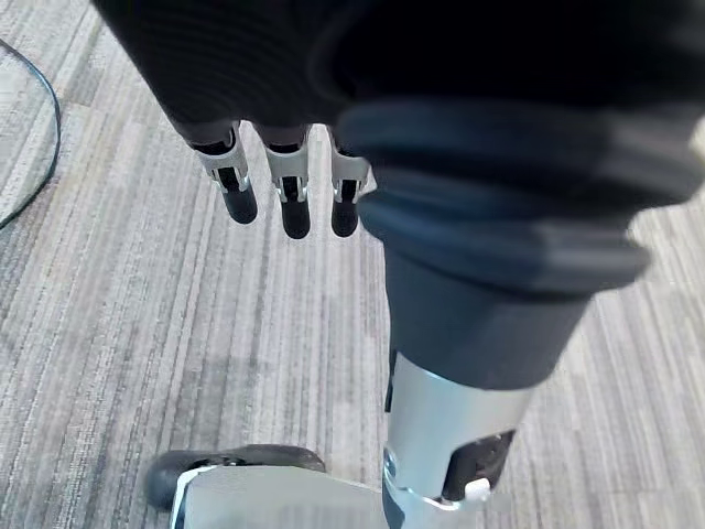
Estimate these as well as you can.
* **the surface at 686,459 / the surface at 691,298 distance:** 38.7 cm
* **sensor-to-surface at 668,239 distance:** 84.1 cm
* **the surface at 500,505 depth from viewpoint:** 45.3 cm
